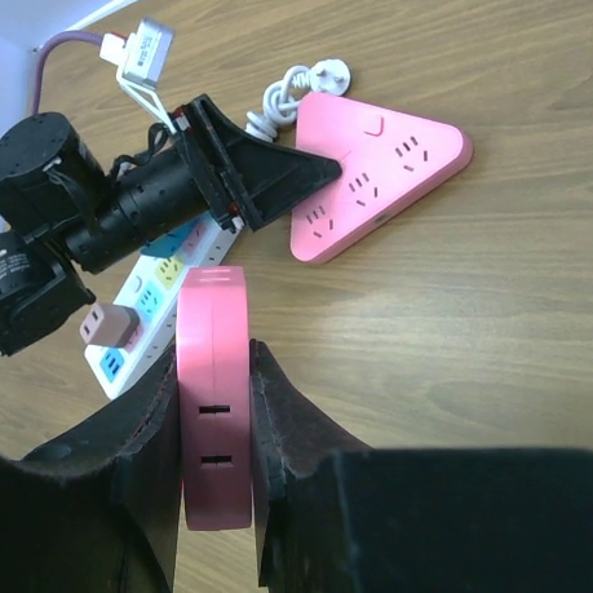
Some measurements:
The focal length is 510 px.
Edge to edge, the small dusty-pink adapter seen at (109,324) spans 0.052 metres.
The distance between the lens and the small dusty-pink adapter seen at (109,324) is 0.503 metres.
